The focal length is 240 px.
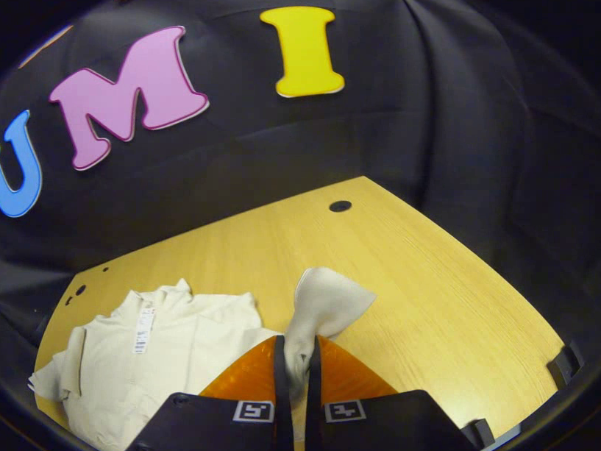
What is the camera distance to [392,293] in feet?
0.977

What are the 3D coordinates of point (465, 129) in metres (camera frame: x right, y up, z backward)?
(0.437, 0.292, -0.460)

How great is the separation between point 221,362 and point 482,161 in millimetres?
723

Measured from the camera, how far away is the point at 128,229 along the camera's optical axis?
550 mm

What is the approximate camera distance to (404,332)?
23.7cm

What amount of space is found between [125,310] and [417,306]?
527 mm

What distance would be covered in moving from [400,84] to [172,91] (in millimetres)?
586

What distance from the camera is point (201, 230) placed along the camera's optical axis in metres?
0.610

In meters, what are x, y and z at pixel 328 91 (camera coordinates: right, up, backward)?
(0.071, 0.372, -0.487)

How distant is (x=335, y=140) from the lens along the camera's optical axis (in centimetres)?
59.2

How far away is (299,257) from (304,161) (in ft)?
1.058

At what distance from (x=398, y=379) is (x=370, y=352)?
0.052 m

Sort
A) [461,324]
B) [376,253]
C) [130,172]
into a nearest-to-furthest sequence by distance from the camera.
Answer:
1. [461,324]
2. [376,253]
3. [130,172]

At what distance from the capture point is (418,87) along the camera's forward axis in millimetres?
505

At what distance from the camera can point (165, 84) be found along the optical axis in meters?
0.352

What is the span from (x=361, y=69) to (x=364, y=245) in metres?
0.500

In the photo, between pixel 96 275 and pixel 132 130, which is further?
pixel 96 275

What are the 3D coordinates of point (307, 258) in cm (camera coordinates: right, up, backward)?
(1.2, -6.6, -41.1)

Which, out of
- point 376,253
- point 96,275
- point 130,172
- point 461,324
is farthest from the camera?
point 96,275

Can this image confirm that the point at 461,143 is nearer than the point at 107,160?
No

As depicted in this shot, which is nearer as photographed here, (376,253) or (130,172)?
(376,253)

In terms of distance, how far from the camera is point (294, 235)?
1.607ft

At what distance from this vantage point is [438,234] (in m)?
0.385
